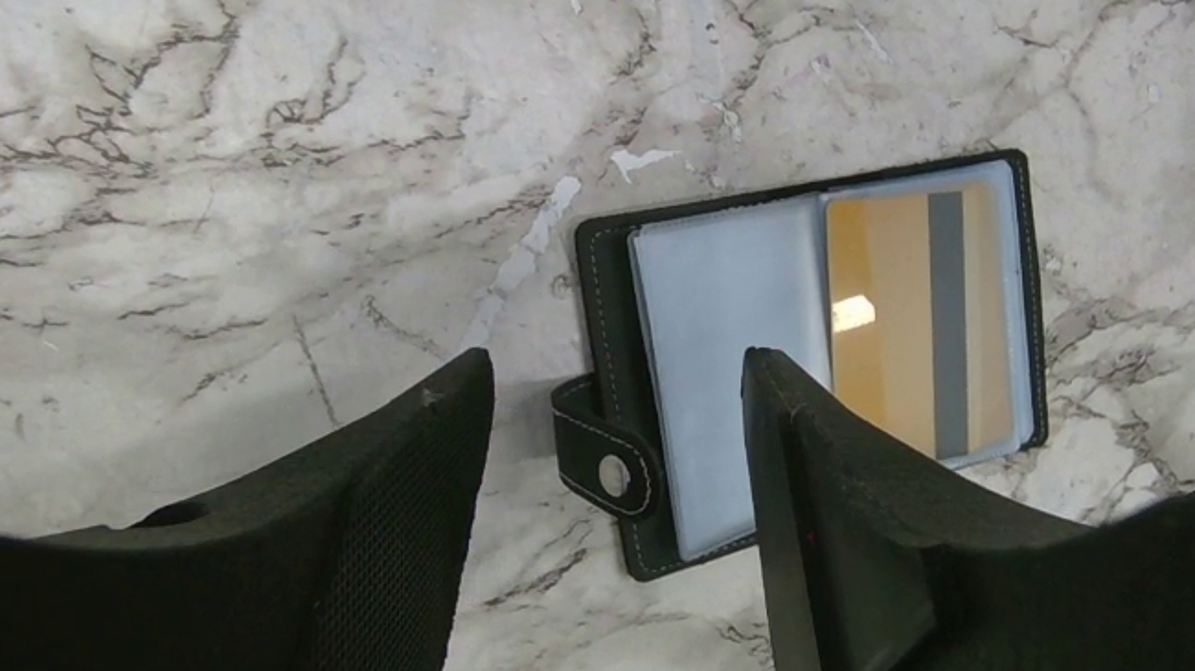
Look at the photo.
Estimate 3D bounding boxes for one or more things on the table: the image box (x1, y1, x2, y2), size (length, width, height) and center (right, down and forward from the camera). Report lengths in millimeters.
1. black leather card holder: [552, 151, 1048, 581]; [133, 102, 47]; [53, 11, 216] mm

